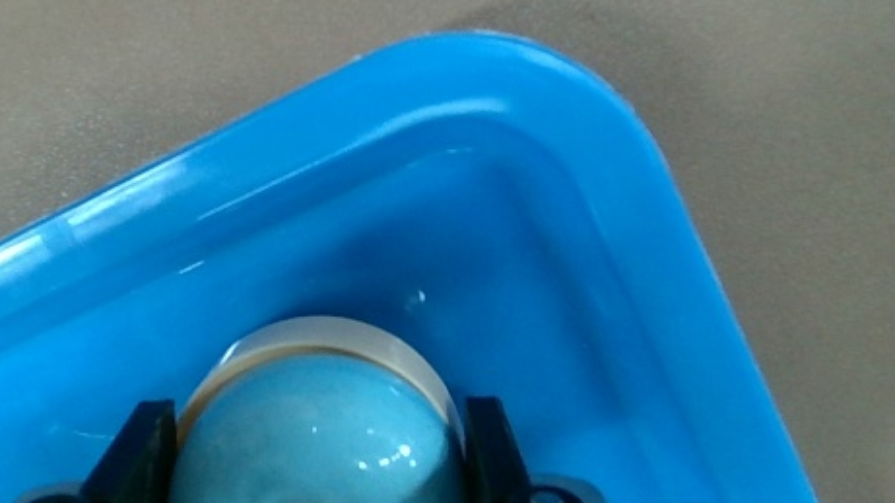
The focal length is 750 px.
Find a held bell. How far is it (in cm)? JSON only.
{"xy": [307, 472], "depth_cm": 12.4}
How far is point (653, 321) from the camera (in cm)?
12.8
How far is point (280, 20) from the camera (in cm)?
16.1
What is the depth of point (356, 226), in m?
0.163
